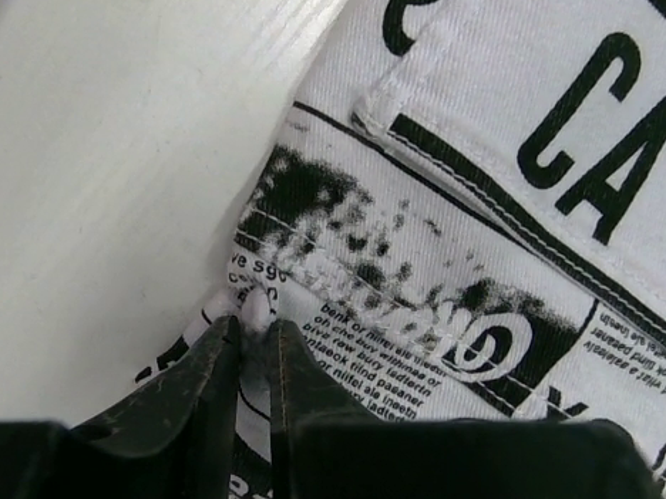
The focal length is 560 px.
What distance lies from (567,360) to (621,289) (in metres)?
0.022

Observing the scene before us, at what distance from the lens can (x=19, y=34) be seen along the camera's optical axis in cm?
13.0

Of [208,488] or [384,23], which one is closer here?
[208,488]

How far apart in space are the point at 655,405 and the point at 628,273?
0.122ft

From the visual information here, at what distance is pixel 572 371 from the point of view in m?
0.148

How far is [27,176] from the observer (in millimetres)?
138

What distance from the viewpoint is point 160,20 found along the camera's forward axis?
0.131 m

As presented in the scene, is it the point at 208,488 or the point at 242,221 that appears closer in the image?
the point at 208,488

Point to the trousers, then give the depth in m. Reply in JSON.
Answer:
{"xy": [515, 181], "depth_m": 0.137}

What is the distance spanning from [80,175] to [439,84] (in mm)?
91

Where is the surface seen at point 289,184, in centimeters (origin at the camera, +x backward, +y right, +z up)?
(-13.3, -1.0, 1.5)

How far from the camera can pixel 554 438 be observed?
35mm

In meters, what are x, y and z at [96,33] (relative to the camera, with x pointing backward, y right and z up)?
(-0.131, -0.057, 0.052)

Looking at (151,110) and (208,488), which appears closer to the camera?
(208,488)

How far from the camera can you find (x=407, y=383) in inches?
5.78

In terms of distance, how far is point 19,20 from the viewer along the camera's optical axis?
0.129m

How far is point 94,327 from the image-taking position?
5.88 inches

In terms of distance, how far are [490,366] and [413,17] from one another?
86 mm
